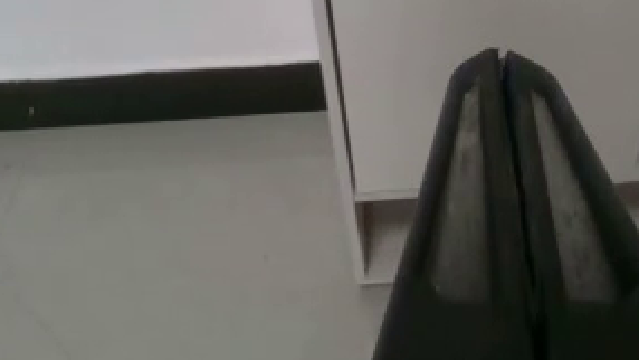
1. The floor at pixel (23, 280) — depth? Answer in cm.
~79.9 cm
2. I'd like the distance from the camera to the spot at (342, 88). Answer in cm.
~52.0 cm
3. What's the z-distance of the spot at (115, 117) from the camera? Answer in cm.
~91.5 cm
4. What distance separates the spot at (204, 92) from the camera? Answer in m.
~0.884 m
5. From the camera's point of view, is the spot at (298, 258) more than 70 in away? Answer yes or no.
No
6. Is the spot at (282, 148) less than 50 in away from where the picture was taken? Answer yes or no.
Yes
